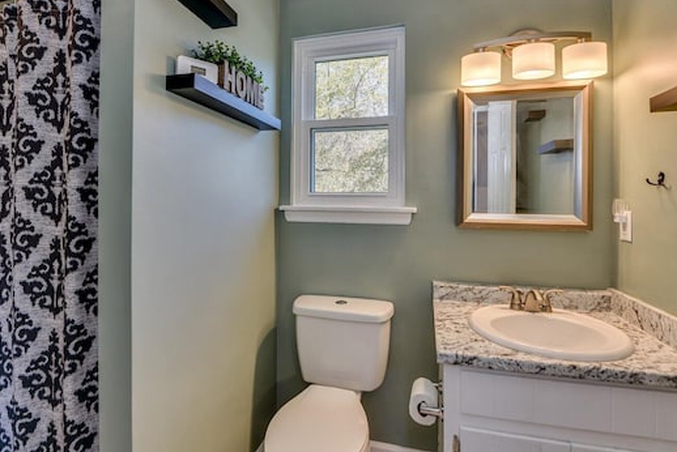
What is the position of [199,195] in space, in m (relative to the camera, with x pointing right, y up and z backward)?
(-0.50, 0.11, -1.20)

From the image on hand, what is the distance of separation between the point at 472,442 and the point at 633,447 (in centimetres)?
41

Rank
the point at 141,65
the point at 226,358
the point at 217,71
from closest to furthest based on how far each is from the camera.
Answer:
1. the point at 141,65
2. the point at 217,71
3. the point at 226,358

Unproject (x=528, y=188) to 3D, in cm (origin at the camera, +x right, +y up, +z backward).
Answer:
(85, 17, -164)

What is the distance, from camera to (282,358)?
1.91m

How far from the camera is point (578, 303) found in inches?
62.1

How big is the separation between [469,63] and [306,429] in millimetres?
1677

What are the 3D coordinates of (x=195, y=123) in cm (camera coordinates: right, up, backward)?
(-51, 36, -117)

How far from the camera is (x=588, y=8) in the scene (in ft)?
5.12

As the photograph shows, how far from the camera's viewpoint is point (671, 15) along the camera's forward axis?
46.3 inches

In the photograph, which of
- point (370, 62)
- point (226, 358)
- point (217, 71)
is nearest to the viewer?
point (217, 71)

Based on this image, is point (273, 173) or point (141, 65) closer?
point (141, 65)

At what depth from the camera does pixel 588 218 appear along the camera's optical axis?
158cm

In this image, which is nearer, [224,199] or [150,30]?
[150,30]

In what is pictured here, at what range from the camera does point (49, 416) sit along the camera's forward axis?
1.06 m

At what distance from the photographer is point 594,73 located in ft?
4.87

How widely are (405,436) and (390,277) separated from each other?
80cm

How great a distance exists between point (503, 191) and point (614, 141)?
468 millimetres

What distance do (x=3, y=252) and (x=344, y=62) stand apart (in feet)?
5.56

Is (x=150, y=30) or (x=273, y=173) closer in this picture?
(x=150, y=30)

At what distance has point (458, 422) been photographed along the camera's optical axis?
112 cm

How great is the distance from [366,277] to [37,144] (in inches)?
56.9

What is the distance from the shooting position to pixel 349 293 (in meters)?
1.82
